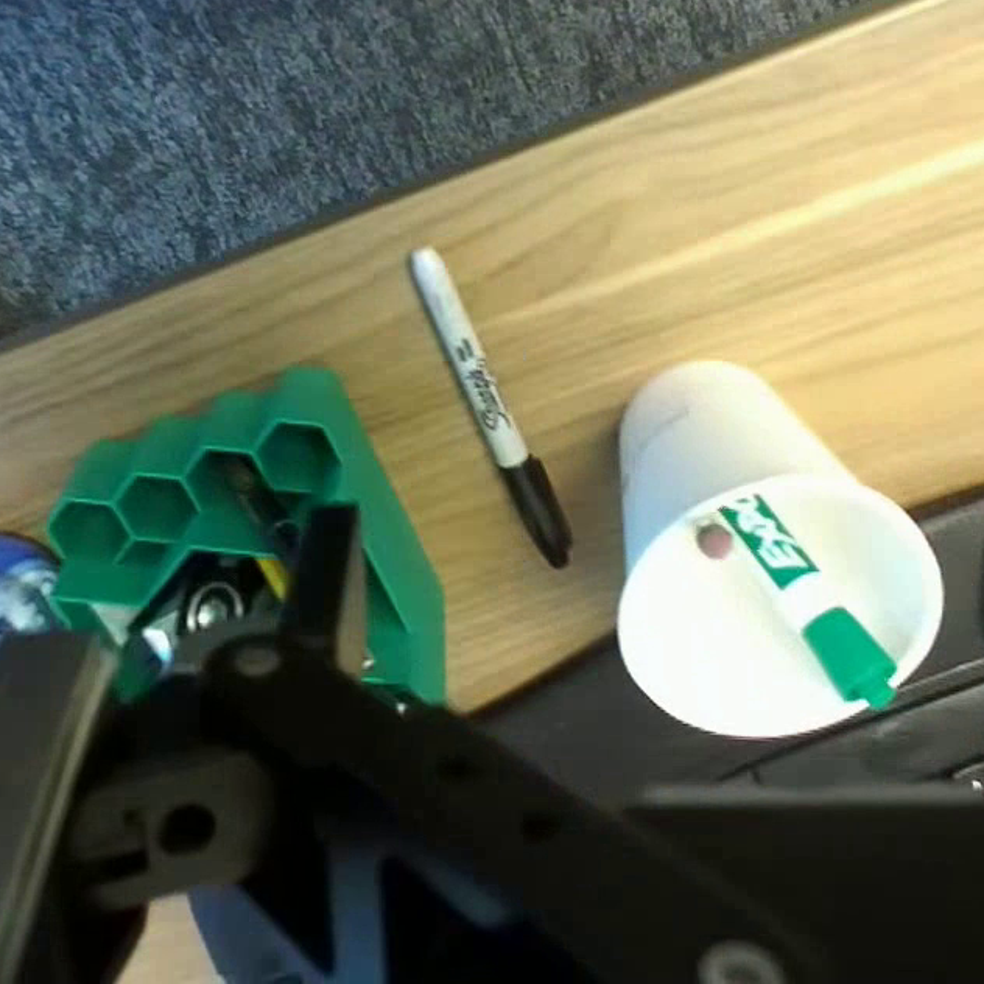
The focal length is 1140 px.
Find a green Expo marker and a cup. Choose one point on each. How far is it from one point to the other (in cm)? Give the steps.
Green Expo marker: pixel (850, 654), depth ~ 33.7 cm
Cup: pixel (726, 464), depth ~ 32.4 cm
Difference across the image ~ 6.9 cm
Depth difference = 33.7 - 32.4 = 1.3 cm
Straight-line distance = sqrt(difference across the image**2 + depth difference**2) = sqrt(6.9**2 + 1.3**2) = 7.0 cm
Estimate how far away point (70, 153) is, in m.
1.15
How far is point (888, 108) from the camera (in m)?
0.37
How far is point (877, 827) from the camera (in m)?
0.09
